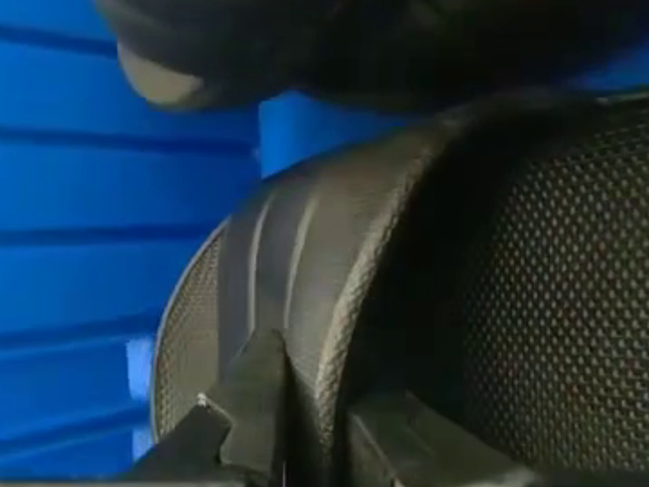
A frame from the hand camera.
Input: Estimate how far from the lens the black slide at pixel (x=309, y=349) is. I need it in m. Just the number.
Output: 0.088
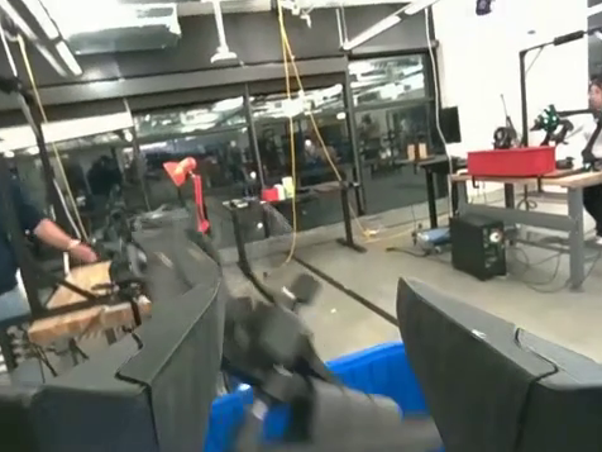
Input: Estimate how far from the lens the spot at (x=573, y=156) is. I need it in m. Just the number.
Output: 3.411
